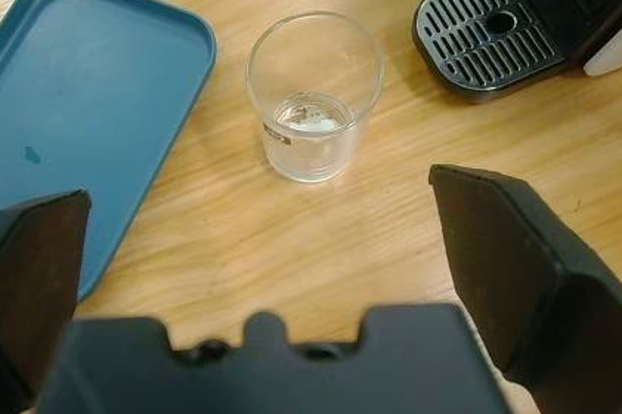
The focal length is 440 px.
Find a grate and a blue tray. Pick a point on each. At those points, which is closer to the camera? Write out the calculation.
Grate: pixel (479, 34), depth ~ 28.8 cm
Blue tray: pixel (81, 89), depth ~ 33.1 cm
Comparison: 28.8 < 33.1
Answer: grate
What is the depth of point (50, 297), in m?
0.095
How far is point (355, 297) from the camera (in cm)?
27.9
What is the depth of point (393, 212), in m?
0.290
